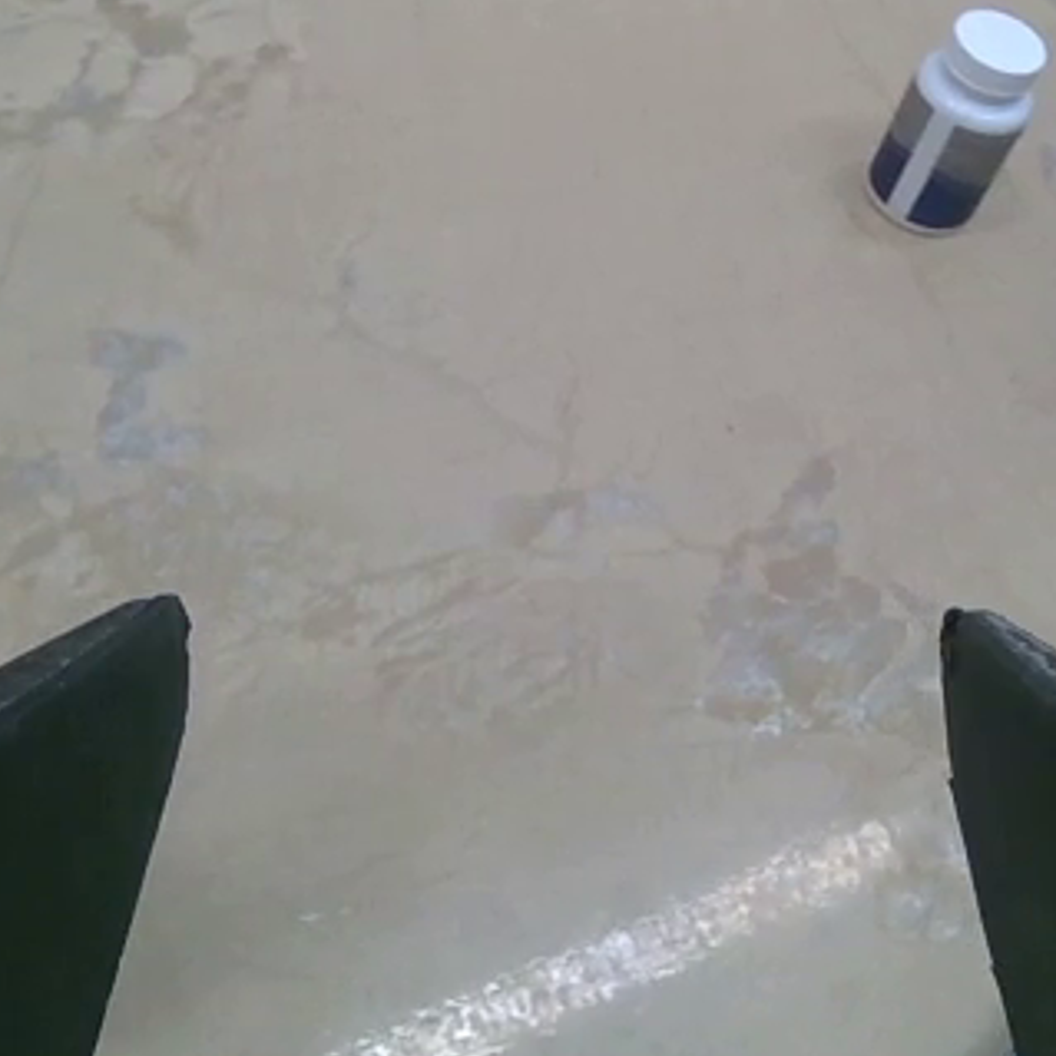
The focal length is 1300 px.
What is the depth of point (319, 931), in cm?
35.0
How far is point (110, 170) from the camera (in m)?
0.491
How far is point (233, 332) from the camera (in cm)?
45.9
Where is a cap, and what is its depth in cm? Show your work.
Pixel: (994, 51)
Opposite edges: (954, 34), (1036, 75)
Apparent span = √((1036 − 954)² + (75 − 34)²) = 92 px
Physical span ≈ 3.6 cm
Depth = focal length × physical span / apparent span = 1300 × 3.6 / 92 = 50.9 cm
